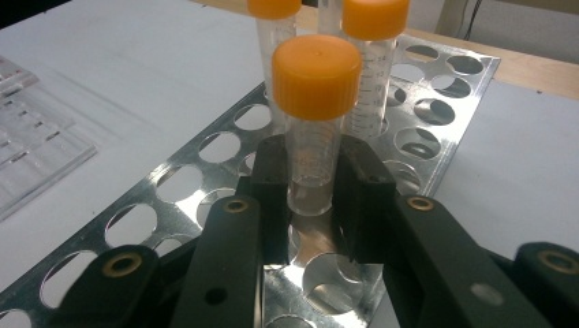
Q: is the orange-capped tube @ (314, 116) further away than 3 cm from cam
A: yes
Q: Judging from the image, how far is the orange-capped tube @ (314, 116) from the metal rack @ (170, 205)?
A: 7.5 cm
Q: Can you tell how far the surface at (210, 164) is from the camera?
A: 12.5 cm
